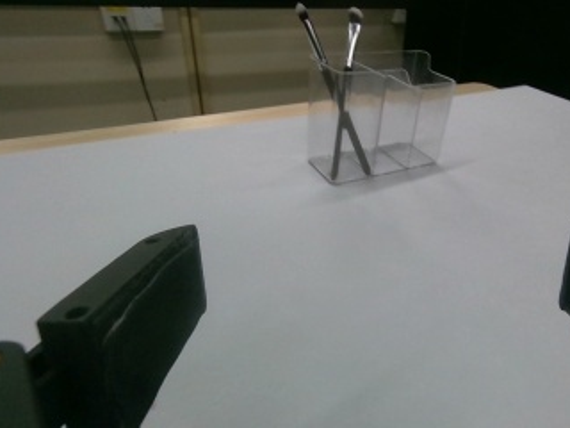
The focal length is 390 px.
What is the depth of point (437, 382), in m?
0.197
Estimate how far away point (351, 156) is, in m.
0.342
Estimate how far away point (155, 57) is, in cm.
132.1
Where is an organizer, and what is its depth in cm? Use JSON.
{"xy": [382, 102], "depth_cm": 32.5}
